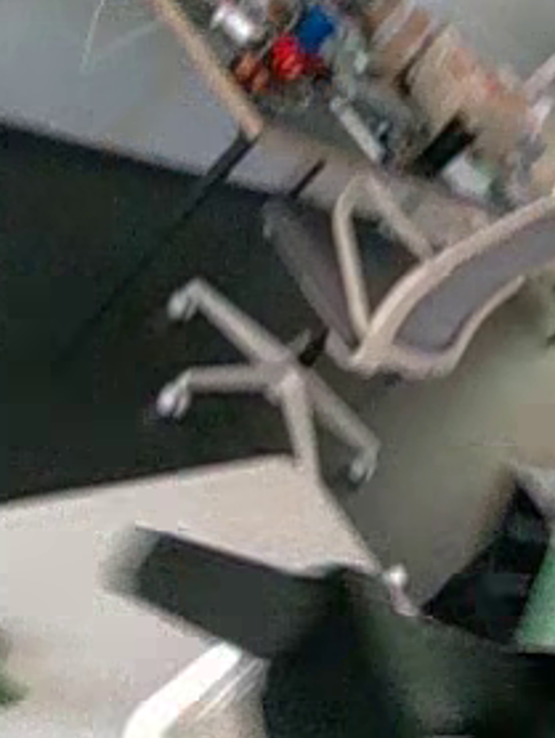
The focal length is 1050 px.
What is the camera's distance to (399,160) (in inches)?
94.82

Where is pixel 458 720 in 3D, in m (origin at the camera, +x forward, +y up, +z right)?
(0.269, -0.094, 0.048)

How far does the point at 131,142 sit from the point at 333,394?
0.92 metres

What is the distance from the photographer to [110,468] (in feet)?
7.03

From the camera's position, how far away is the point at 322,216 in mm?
2509

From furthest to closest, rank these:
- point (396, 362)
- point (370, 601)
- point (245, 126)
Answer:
point (396, 362) → point (245, 126) → point (370, 601)

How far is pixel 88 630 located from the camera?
77.9 centimetres

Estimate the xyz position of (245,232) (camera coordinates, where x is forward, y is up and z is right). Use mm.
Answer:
(3343, 424, -94)

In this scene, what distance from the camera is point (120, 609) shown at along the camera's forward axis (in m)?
0.82

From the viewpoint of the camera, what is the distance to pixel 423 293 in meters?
2.21

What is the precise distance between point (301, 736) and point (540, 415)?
13.538 feet

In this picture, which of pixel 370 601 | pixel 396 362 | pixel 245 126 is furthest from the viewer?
pixel 396 362

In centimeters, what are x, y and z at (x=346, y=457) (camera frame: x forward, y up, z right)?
(288.9, -25.1, 19.4)

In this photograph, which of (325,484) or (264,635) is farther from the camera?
(325,484)

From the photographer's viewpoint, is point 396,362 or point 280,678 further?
point 396,362

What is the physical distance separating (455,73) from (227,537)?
2.10 m

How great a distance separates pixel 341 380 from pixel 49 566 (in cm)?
245.6

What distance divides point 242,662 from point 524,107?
244.7cm

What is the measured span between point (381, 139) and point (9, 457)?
108.8 centimetres

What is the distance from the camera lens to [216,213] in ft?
10.80

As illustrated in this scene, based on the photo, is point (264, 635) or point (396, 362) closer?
point (264, 635)

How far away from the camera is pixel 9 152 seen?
8.898ft

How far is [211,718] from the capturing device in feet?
2.56
